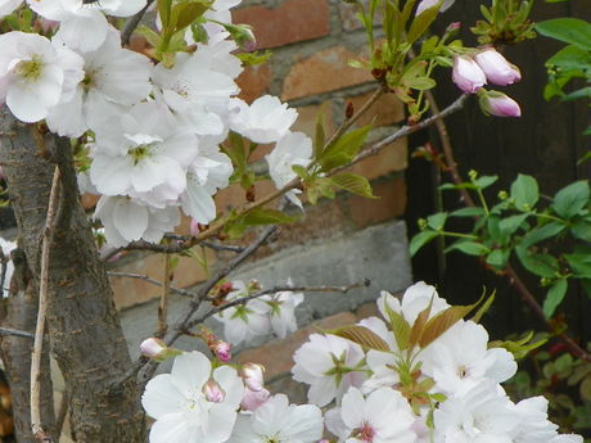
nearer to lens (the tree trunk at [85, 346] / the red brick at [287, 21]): the tree trunk
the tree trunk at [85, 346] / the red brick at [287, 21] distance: 817 millimeters
